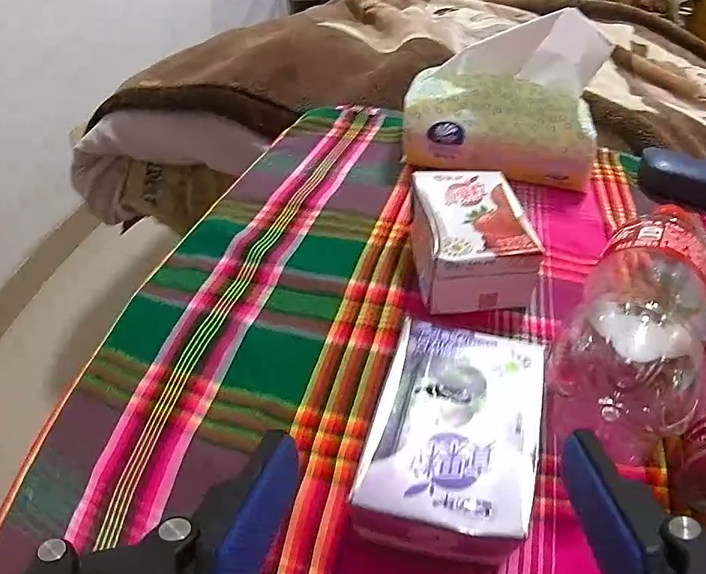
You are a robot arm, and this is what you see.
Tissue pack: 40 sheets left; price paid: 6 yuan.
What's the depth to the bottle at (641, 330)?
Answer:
135 millimeters
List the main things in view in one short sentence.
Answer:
There are two small boxes, a pack of tissues, a clear plastic bottle with a red label, a dark object at the right edge, a plaid cloth and a brown blanket.
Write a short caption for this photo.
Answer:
Boxes, tissues and bottle on plaid cloth
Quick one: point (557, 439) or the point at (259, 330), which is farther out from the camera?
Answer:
The point at (259, 330)
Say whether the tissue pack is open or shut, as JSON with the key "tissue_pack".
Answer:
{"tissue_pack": "open"}
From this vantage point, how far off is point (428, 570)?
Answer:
128 millimeters
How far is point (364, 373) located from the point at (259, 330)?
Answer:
55 millimeters
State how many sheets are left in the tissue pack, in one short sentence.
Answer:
The tissue pack has 40 sheets left.
